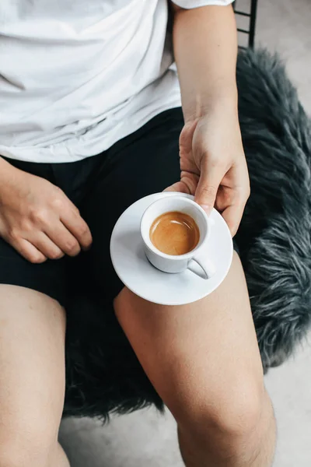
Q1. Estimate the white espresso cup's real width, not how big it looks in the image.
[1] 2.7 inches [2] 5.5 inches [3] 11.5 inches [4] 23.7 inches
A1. 1

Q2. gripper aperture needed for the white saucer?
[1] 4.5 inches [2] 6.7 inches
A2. 1

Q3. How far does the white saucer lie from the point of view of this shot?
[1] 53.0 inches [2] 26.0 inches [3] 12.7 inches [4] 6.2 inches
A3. 2

